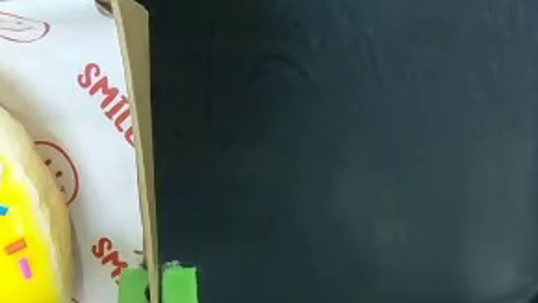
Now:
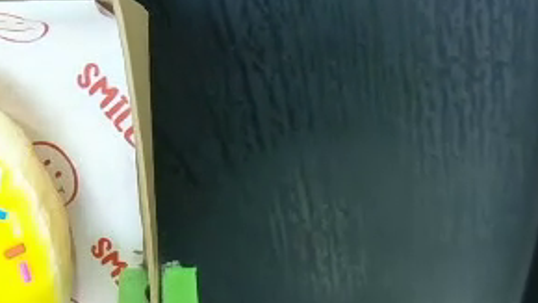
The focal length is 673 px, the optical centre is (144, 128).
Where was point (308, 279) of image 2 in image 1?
[417, 186]
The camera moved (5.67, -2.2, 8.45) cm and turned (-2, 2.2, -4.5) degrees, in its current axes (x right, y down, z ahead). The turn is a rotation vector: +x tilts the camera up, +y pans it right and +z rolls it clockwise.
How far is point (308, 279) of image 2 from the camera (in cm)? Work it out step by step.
Match in image 1: (417, 186)
Lens distortion: too large to triangulate
Depth ≈ 19.9 cm
